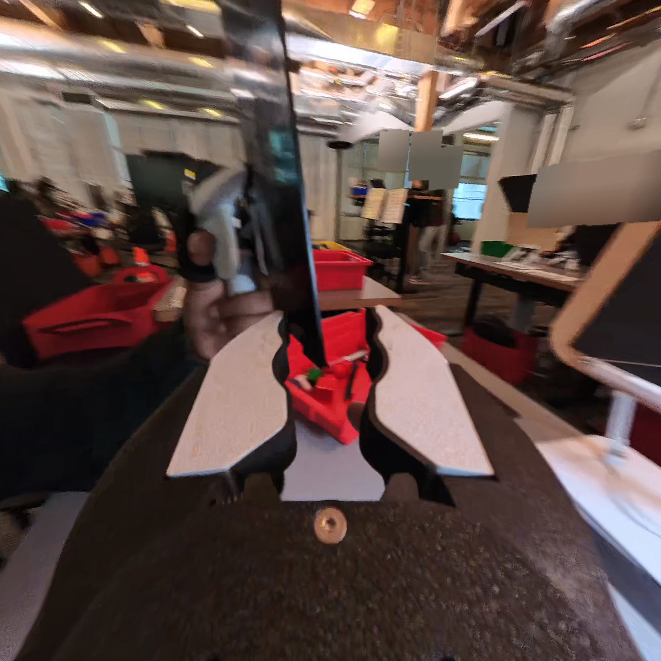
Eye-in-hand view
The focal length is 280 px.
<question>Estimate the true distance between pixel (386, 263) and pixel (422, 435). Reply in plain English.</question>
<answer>Looks like 4.56 metres.</answer>
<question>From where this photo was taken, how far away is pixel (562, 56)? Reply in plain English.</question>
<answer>Close to 3.50 metres.</answer>
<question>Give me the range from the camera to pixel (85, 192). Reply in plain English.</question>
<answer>I'd estimate 4.91 metres.</answer>
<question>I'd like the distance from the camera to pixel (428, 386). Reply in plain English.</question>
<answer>0.08 metres.</answer>
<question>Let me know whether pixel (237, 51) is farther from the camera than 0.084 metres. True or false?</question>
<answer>true</answer>
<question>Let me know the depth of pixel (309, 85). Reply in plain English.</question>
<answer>Close to 4.84 metres.</answer>
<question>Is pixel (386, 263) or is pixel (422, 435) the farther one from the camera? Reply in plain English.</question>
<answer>The farther one is pixel (386, 263).</answer>
